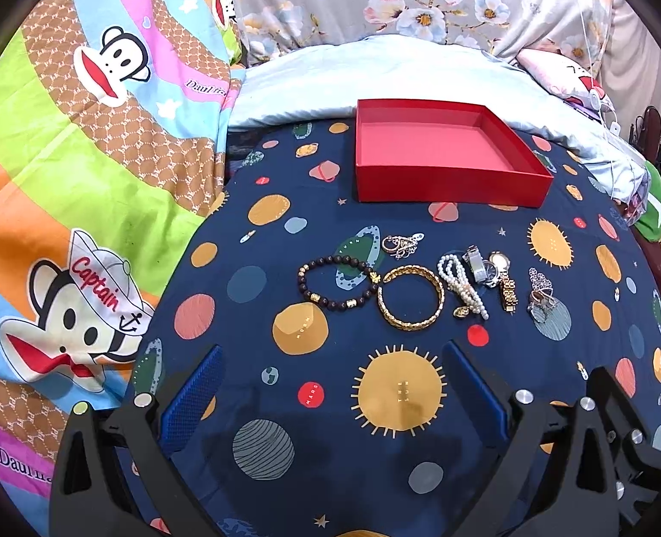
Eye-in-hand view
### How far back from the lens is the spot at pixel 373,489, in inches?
Roughly 5.0 in

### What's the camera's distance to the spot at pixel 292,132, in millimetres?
Roughly 437 mm

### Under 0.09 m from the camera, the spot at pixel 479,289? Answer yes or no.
No

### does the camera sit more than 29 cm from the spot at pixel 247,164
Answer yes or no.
Yes

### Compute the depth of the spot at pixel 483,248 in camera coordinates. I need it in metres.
Roughly 0.231 m

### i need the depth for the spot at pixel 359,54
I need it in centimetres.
Roughly 74.1 cm

